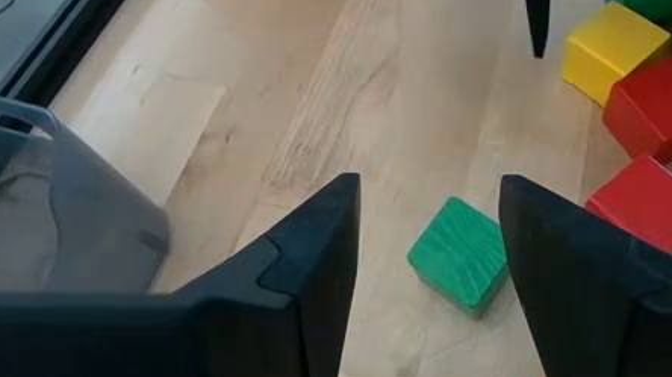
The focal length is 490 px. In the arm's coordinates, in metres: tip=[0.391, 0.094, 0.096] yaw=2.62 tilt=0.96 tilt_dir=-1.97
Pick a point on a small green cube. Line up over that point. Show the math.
Small green cube: pixel (457, 255)
Spot straight below the gripper: (453, 289)
Gap right in the picture ≈ 0.002 m
Gap up in the picture ≈ 0.012 m
Picture right, in the arm's axes = (cos(yaw), sin(yaw)) = (cos(2.62), sin(2.62)) = (-0.867, 0.498)
Picture up, in the arm's axes = (-sin(yaw), cos(yaw)) = (-0.498, -0.867)
Move = gap right × picture right + gap up × picture up = 0.002 × (-0.867, 0.498) + 0.012 × (-0.498, -0.867) = (-0.008, -0.009) m
Goal = tip + move = (0.391, 0.094) + (-0.008, -0.009) = (0.383, 0.085) m
Length of the move = √((-0.008)² + (-0.009)²) = 0.012 m
Lined up to begin with (within 0.02 m)? 0.012 < 0.02, so yes
